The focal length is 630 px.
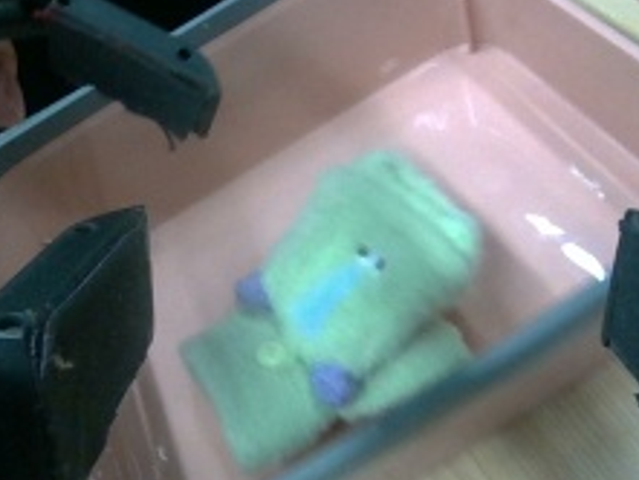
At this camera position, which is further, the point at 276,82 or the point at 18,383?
the point at 276,82

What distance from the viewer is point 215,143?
0.307 meters

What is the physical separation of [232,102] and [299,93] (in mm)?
34

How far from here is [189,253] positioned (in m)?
0.314

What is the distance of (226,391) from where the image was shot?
0.742 feet

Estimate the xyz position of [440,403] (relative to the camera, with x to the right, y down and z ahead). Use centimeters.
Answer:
(3.0, 4.0, 15.6)

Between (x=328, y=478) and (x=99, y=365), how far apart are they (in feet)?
0.311

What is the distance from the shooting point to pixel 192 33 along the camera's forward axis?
26.7 cm

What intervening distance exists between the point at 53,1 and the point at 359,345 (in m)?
0.139

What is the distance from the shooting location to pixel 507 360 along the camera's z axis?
155 mm

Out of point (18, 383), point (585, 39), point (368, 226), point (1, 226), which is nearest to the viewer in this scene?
point (18, 383)

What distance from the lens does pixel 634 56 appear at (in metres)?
0.228

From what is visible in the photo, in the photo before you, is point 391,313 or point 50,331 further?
point 391,313

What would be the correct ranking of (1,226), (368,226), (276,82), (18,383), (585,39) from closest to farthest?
(18,383)
(368,226)
(585,39)
(1,226)
(276,82)

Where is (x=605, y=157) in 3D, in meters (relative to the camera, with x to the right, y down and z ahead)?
(0.122, -0.035, 0.268)

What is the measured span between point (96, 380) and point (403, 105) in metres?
0.266

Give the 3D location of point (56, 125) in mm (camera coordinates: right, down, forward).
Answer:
(-114, -50, 269)

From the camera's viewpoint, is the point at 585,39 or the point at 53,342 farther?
the point at 585,39

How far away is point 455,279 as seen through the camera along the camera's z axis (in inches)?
8.13

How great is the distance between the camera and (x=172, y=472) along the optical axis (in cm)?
25.7

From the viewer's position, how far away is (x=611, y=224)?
0.830ft

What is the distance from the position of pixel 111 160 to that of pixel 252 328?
11.4 centimetres

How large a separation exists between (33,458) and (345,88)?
0.274 meters
